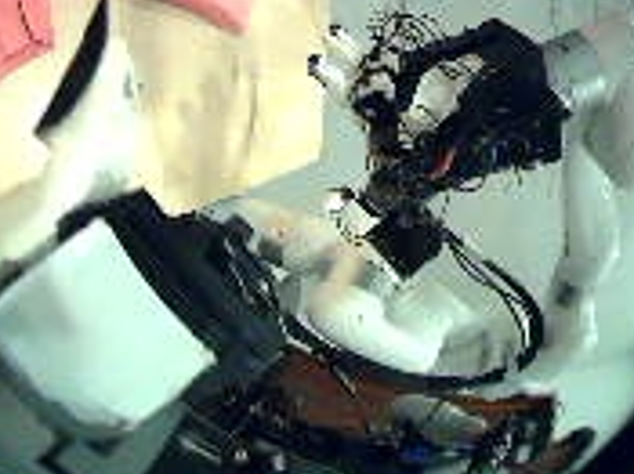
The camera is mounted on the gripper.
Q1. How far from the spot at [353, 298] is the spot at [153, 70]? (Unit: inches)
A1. 13.9 inches.

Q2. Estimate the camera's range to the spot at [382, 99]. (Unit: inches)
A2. 7.6 inches.

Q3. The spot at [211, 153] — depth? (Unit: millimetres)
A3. 379 millimetres.

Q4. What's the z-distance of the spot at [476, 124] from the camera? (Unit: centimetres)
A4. 16.4 centimetres.

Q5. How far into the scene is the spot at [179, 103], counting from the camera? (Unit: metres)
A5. 0.287 metres.

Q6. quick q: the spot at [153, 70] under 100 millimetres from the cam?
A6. Nope.

